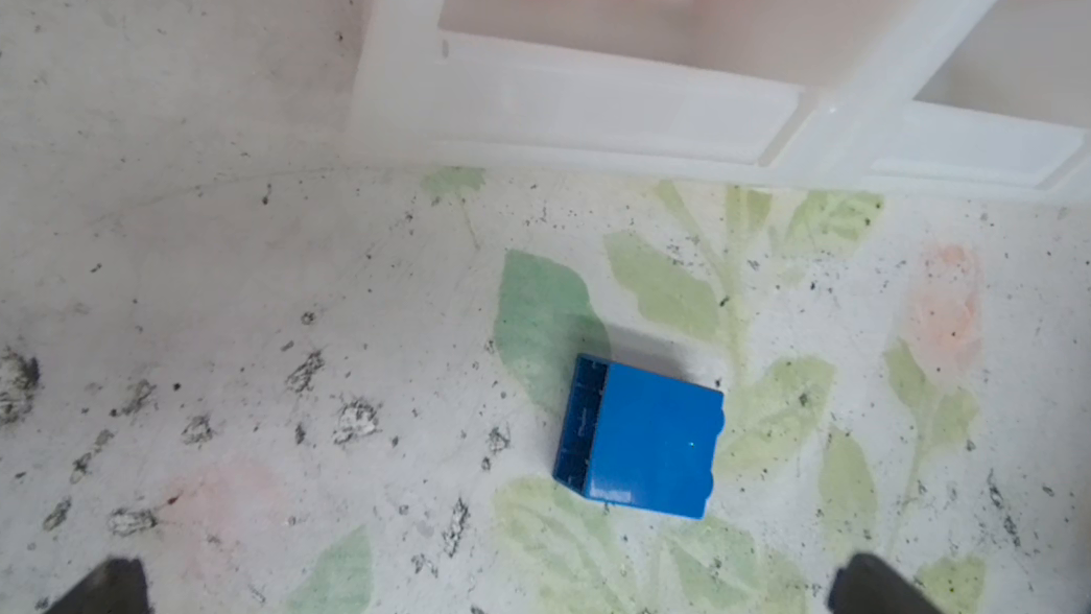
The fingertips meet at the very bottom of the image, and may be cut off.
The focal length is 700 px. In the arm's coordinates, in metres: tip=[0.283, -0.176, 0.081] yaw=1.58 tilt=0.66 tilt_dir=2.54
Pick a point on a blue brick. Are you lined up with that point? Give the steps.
Blue brick: pixel (639, 440)
Where the gripper would land if lowered straight down: (372, 462)
Error right in the image ≈ 0.063 m
Error up in the image ≈ 0.000 m
Image right, in the arm's axes = (cos(yaw), sin(yaw)) = (cos(1.58), sin(1.58)) = (-0.009, 1.000)
Image up, in the arm's axes = (-sin(yaw), cos(yaw)) = (-1.000, -0.009)
Move = error right · image right + error up · image up = 0.063 · (-0.009, 1.000) + 0.000 · (-1.000, -0.009) = (-0.001, 0.063) m
Target = tip + move = (0.283, -0.176) + (-0.001, 0.063) = (0.282, -0.113) m
Distance to move = √((-0.001)² + 0.063²) = 0.063 m
Lined up (within 0.02 m)? 0.063 ≥ 0.02, so no
